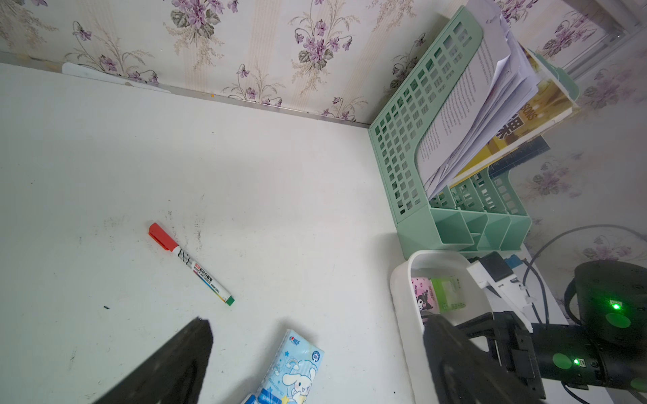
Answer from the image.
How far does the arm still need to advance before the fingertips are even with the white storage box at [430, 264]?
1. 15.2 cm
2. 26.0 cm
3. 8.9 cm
2
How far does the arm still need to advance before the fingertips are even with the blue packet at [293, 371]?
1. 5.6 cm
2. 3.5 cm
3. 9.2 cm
3
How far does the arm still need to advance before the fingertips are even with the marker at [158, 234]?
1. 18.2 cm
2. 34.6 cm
1
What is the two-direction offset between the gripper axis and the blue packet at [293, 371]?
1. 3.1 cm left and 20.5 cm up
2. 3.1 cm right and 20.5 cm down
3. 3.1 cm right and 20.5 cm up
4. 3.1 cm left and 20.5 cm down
4
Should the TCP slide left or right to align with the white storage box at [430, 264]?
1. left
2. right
2
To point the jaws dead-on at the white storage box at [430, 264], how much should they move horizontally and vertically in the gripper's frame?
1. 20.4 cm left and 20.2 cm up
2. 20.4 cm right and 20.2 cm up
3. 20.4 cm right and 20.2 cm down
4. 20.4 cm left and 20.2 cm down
3
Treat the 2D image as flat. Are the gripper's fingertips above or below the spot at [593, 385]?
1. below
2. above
2
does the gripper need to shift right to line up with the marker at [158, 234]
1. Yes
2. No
2
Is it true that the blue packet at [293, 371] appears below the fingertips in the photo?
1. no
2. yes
2
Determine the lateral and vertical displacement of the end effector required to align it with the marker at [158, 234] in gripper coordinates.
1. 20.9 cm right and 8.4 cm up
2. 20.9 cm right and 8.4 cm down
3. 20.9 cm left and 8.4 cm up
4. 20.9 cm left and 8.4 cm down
4
